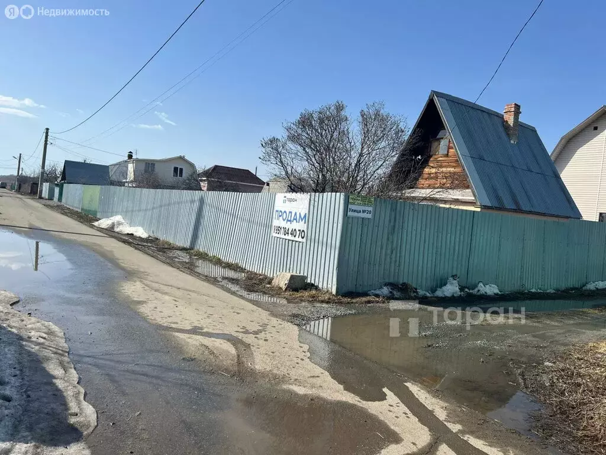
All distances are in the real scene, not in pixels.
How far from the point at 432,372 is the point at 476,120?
47.1 ft

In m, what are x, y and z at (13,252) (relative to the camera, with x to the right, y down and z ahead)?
(-7.76, 0.66, 11.48)

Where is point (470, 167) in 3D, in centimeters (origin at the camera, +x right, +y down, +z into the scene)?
(593, -212, 1511)

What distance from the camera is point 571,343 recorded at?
7277mm

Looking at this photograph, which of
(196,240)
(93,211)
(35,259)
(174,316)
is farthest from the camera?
(93,211)

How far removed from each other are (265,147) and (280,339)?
13796 mm

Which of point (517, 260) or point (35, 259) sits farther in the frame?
point (517, 260)

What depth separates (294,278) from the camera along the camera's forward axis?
9344 millimetres

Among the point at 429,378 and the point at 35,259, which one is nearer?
the point at 429,378

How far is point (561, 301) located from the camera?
1214cm

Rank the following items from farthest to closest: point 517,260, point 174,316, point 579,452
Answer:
1. point 517,260
2. point 174,316
3. point 579,452

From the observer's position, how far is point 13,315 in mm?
5906

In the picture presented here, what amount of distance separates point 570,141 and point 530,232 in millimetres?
15138

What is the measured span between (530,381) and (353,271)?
4382 millimetres

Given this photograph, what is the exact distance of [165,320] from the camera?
655cm

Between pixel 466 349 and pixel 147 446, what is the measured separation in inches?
196

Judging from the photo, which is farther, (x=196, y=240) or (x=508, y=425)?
(x=196, y=240)

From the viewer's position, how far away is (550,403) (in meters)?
4.77

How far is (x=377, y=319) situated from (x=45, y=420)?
18.6ft

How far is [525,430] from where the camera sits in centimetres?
412

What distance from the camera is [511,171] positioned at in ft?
55.0

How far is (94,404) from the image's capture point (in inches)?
148

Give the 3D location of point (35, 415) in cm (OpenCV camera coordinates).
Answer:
(-214, 150, 342)
